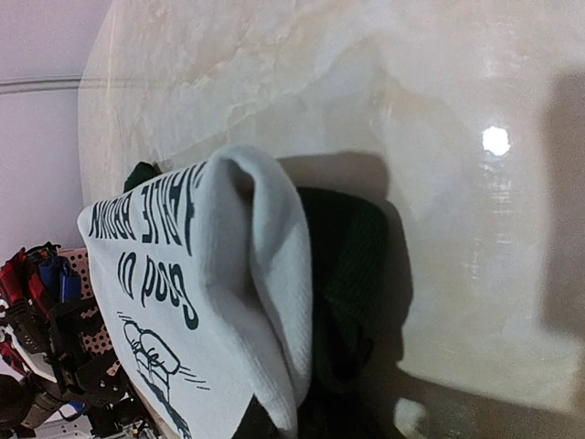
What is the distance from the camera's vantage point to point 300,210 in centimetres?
7.6

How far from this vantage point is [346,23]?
0.247 ft

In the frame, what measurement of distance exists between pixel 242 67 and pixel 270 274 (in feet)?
0.271

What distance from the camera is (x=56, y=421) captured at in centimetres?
41.6

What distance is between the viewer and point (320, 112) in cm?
8.8

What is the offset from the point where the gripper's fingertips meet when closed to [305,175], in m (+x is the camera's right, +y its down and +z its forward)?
(0.002, -0.066, 0.004)

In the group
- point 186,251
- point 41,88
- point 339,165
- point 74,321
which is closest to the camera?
point 339,165

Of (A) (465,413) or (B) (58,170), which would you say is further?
(B) (58,170)

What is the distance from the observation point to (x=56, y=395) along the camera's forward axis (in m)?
0.231

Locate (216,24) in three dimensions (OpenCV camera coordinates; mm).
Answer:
(-36, -89, 121)

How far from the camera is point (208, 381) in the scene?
0.354 feet

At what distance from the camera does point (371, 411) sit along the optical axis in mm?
91

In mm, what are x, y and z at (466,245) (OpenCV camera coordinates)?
(39, 6, 64)

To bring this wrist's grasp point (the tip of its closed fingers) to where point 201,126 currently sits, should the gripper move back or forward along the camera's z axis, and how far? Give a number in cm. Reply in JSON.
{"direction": "forward", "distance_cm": 4.7}

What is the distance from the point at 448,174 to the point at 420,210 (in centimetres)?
1.2

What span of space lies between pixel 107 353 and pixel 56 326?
8.0 centimetres

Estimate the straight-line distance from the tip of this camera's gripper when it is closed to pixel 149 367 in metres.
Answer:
0.107

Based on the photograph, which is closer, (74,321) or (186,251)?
(186,251)

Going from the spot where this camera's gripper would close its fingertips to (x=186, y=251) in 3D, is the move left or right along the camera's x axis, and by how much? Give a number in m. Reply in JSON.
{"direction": "left", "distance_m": 0.041}

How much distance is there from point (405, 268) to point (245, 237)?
0.042 m

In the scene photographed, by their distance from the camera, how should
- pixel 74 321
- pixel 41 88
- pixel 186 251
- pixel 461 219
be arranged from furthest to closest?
pixel 41 88 > pixel 74 321 > pixel 186 251 > pixel 461 219

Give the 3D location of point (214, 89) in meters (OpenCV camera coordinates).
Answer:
(-0.036, -0.058, 0.128)

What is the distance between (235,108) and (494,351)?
0.120m

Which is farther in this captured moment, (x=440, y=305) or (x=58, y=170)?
(x=58, y=170)

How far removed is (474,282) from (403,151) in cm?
3.6

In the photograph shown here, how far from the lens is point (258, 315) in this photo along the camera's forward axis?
7.5 cm

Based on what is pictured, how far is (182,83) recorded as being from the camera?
151 mm
